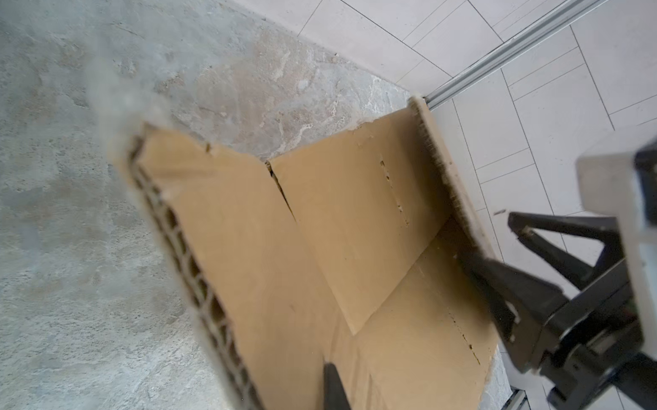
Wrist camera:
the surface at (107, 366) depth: 0.211 m.
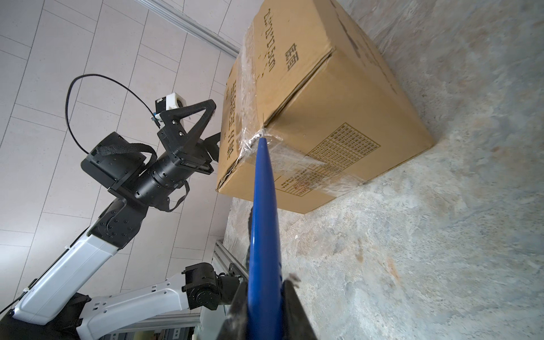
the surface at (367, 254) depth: 0.254 m.
